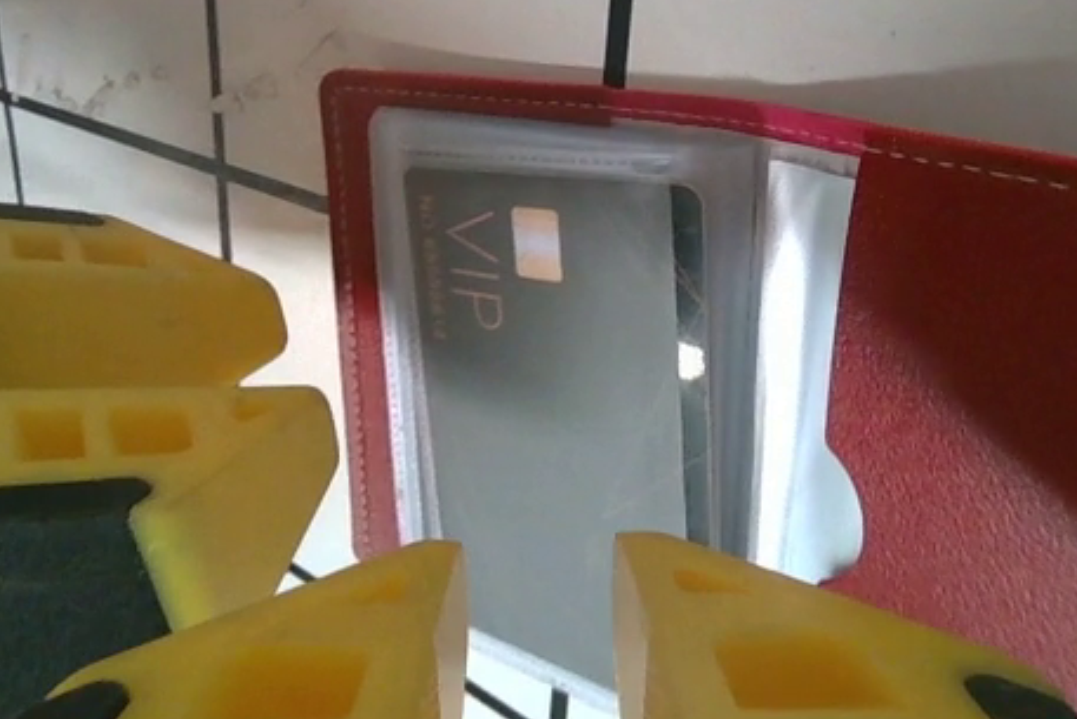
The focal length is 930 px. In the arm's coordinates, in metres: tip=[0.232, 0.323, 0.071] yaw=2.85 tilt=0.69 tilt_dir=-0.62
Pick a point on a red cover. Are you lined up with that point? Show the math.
Red cover: at (1049, 425)
Spot straight below the gripper: (757, 410)
Error right in the picture ≈ 0.035 m
Error up in the picture ≈ 0.007 m
Picture right, in the arm's axes = (cos(yaw), sin(yaw)) = (cos(2.85), sin(2.85)) = (-0.958, 0.287)
Picture up, in the arm's axes = (-sin(yaw), cos(yaw)) = (-0.287, -0.958)
Move = error right · picture right + error up · picture up = 0.035 · (-0.958, 0.287) + 0.007 · (-0.287, -0.958) = (-0.036, 0.003) m
New position = tip + move = (0.232, 0.323) + (-0.036, 0.003) = (0.196, 0.326) m
Length of the move = √((-0.036)² + 0.003²) = 0.036 m
Lined up (within 0.02 m)? 0.036 ≥ 0.02, so no
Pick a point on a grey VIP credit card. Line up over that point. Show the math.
Grey VIP credit card: at (562, 314)
Spot straight below the gripper: (757, 410)
Error right in the picture ≈ -0.031 m
Error up in the picture ≈ 0.009 m
Picture right, in the arm's axes = (cos(yaw), sin(yaw)) = (cos(2.85), sin(2.85)) = (-0.958, 0.287)
Picture up, in the arm's axes = (-sin(yaw), cos(yaw)) = (-0.287, -0.958)
Move = error right · picture right + error up · picture up = -0.031 · (-0.958, 0.287) + 0.009 · (-0.287, -0.958) = (0.027, -0.018) m
New position = tip + move = (0.232, 0.323) + (0.027, -0.018) = (0.259, 0.305) m
Length of the move = √(0.027² + (-0.018)²) = 0.032 m
Lined up before the move (within 0.02 m)? 0.032 ≥ 0.02, so no
